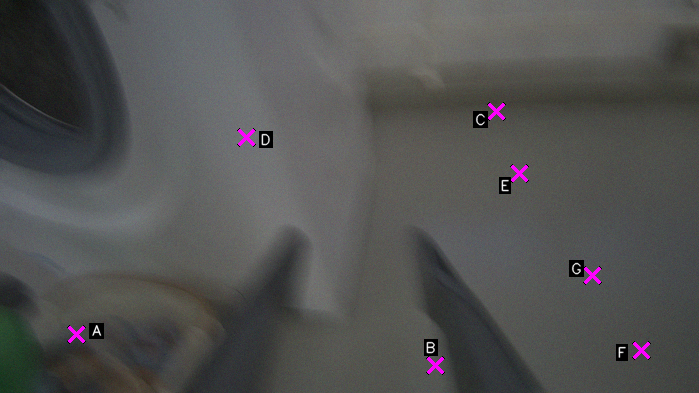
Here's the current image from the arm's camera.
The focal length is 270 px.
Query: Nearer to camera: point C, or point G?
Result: point G
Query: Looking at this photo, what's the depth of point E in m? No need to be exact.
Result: 0.61
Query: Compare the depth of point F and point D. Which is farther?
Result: point F
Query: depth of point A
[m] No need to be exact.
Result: 0.35
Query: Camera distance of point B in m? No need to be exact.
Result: 0.35
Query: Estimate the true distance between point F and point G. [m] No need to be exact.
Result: 0.12
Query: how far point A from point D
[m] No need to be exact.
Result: 0.41
